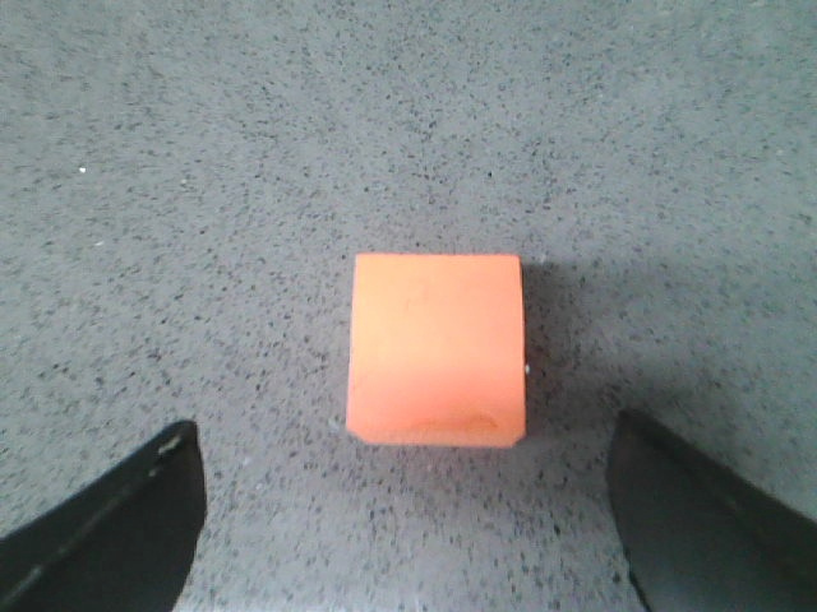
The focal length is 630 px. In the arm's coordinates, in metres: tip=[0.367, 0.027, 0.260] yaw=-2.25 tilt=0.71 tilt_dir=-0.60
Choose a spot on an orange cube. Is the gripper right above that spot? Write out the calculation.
Orange cube: pixel (438, 319)
Where the gripper would land: (445, 494)
Offset right in the picture ≈ 0.002 m
Offset up in the picture ≈ 0.056 m
Picture right, in the arm's axes = (cos(yaw), sin(yaw)) = (cos(-2.25), sin(-2.25)) = (-0.628, -0.778)
Picture up, in the arm's axes = (-sin(yaw), cos(yaw)) = (0.778, -0.628)
Move = offset right × picture right + offset up × picture up = 0.002 × (-0.628, -0.778) + 0.056 × (0.778, -0.628) = (0.042, -0.037) m
Goal = tip + move = (0.367, 0.027) + (0.042, -0.037) = (0.409, -0.010) m
Length of the move = √(0.042² + (-0.037)²) = 0.056 m
Lined up (within 0.02 m)? 0.056 ≥ 0.02, so no
